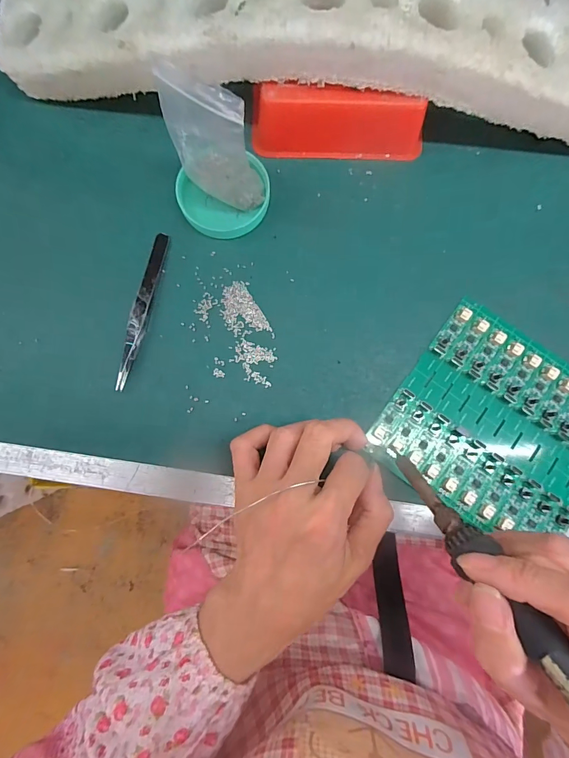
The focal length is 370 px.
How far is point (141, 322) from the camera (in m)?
0.259
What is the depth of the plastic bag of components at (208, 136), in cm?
23.5
